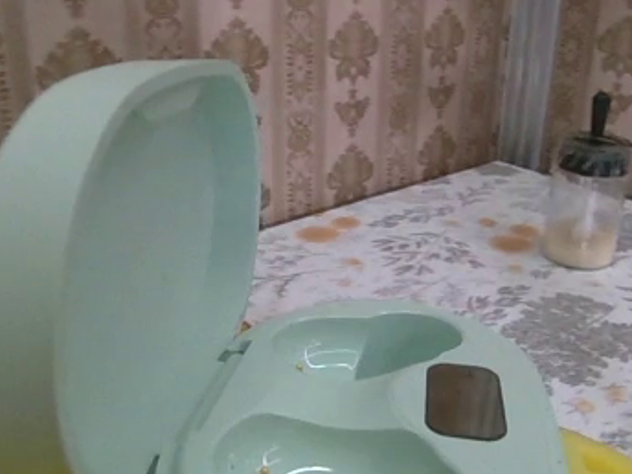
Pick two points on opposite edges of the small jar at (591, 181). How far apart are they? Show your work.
True span ≈ 6.3 cm
Edges: (551, 175), (626, 187)
Span in the image = √((626 − 551)² + (187 − 175)²) = 76 px
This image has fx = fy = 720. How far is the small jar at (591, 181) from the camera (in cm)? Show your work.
Distance from the camera = focal length × true span / span in the image = 720 × 6.3 / 76 = 59.7 cm
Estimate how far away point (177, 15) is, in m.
0.581
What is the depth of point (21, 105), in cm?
51.7
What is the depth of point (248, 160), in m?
0.098
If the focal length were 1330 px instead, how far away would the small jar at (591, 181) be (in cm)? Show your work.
Distance from the camera = focal length × true span / span in the image = 1330 × 6.3 / 76 = 110.2 cm
